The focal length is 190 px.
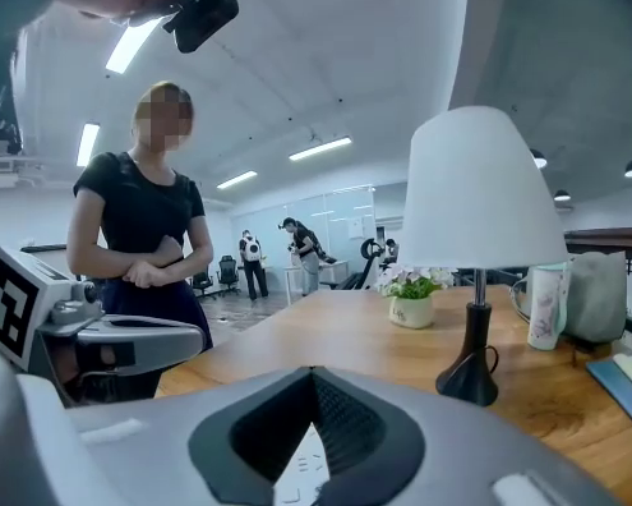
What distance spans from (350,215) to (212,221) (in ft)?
12.67

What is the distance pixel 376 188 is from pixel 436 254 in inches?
181.53

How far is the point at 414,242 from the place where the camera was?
0.20m

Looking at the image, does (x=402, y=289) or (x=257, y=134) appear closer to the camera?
(x=402, y=289)

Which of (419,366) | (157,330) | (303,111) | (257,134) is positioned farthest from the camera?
(257,134)

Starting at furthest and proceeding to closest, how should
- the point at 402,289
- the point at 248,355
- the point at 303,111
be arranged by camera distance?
the point at 303,111 > the point at 402,289 > the point at 248,355

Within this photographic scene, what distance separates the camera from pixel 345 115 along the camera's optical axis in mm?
3429

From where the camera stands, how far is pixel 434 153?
0.589 ft

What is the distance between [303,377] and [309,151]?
3.86 m

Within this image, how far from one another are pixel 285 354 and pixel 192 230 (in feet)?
1.83

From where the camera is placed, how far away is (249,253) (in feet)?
14.90

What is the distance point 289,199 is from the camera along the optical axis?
4894 mm

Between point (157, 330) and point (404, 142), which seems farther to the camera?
point (404, 142)

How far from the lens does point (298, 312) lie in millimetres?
704

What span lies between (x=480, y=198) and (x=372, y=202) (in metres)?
4.40

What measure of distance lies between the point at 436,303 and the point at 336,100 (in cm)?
380.6

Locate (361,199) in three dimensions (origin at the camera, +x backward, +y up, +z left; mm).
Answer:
(-4322, 1225, -1051)

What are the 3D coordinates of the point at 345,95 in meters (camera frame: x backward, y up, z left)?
(-2.904, 2.785, -0.519)

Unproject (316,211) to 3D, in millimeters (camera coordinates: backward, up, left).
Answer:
(-4644, 1011, -1)

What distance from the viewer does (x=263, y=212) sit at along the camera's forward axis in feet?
16.80

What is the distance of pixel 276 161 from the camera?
4842 mm

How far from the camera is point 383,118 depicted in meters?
3.45
